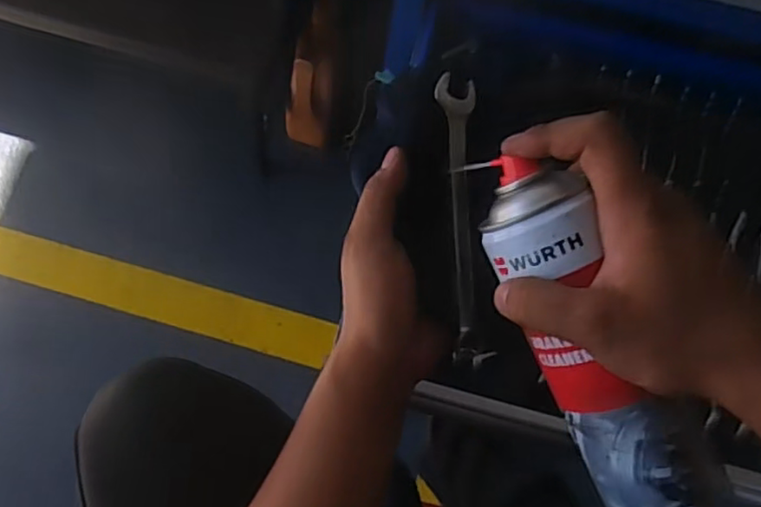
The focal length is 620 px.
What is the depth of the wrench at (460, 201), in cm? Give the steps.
Opposite edges: (450, 70), (472, 366)
True size across the view ~ 19.2 cm
Apparent size = sqrt((472 - 450)**2 + (366 - 70)**2) = 297 px
Distance = focal length * true size / apparent size = 620 * 19.2 / 297 = 40.1 cm
